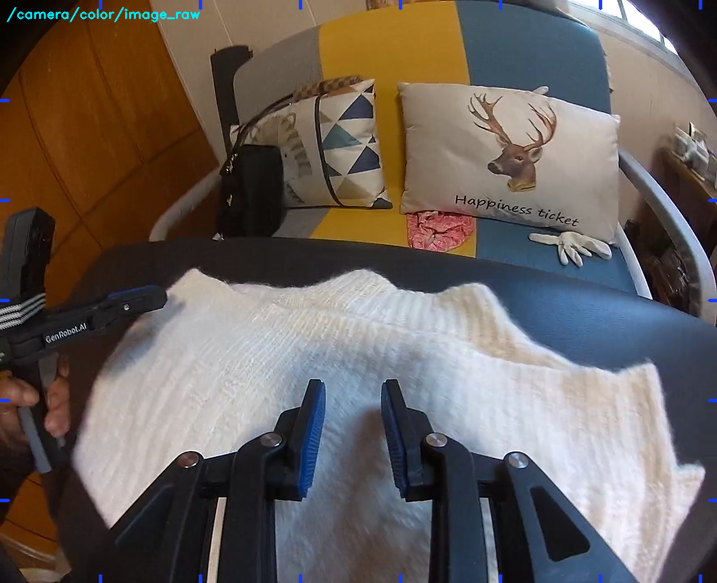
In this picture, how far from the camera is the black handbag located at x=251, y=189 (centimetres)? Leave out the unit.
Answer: 57.5
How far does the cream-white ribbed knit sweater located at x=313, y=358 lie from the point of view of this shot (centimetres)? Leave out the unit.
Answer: 15.0
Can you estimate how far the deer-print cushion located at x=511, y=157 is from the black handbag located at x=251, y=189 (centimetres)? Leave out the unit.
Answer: 56.9
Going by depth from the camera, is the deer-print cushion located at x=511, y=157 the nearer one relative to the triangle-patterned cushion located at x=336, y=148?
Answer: Yep
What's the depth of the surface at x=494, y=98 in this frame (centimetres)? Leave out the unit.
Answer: 36.7
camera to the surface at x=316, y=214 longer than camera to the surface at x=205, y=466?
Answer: Yep
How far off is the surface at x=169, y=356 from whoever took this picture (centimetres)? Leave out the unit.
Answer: 16.7
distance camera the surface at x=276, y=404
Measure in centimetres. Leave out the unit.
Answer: 13.1
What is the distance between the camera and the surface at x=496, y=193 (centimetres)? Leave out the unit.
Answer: 45.6
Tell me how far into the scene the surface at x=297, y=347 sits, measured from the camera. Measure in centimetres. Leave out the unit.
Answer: 15.8
